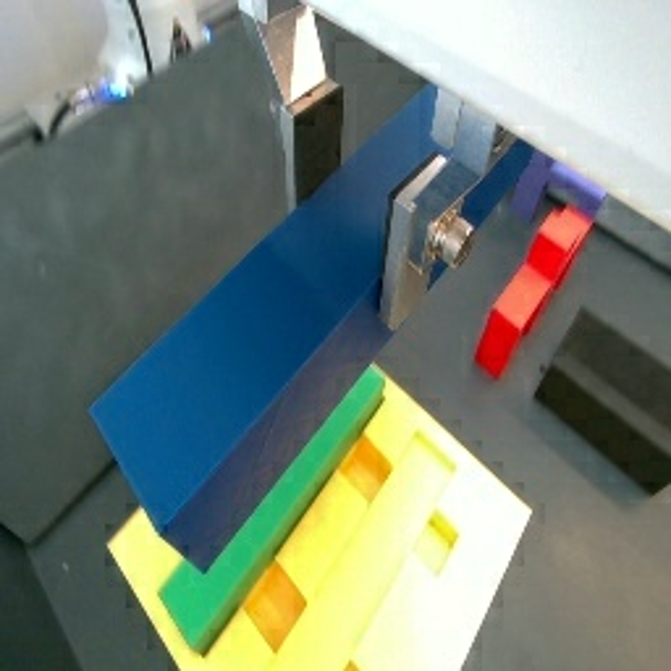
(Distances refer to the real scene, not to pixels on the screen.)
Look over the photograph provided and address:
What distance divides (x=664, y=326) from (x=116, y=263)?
58.6 cm

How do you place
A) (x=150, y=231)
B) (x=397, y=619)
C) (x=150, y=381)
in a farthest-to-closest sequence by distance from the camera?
1. (x=150, y=231)
2. (x=397, y=619)
3. (x=150, y=381)

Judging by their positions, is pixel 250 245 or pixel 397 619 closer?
pixel 397 619

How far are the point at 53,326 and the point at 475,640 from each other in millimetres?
405

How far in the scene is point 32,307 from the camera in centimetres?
34.7

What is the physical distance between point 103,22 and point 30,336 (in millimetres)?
527

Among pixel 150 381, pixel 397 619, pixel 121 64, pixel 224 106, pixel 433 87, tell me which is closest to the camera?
pixel 150 381

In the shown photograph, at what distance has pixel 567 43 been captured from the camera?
0.056 m

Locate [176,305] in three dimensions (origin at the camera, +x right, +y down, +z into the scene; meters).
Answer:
(-0.152, -0.025, 0.414)

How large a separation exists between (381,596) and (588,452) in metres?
0.243

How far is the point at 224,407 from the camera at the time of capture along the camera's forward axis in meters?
0.124

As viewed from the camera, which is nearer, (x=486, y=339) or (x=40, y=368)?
(x=40, y=368)

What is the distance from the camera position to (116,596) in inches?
13.28

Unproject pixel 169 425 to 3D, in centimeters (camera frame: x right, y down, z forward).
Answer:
(-4.7, 1.9, 12.0)

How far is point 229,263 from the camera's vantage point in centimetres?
44.5

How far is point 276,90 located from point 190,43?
1.573 ft

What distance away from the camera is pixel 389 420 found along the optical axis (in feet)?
1.154

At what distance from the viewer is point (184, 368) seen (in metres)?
0.129

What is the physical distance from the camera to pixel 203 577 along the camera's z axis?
26.9 centimetres

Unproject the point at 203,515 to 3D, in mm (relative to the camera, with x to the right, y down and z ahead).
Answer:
(-37, 39, 121)

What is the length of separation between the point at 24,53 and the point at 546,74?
810 mm

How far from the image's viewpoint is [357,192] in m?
0.165

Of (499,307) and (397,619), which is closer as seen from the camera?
(397,619)
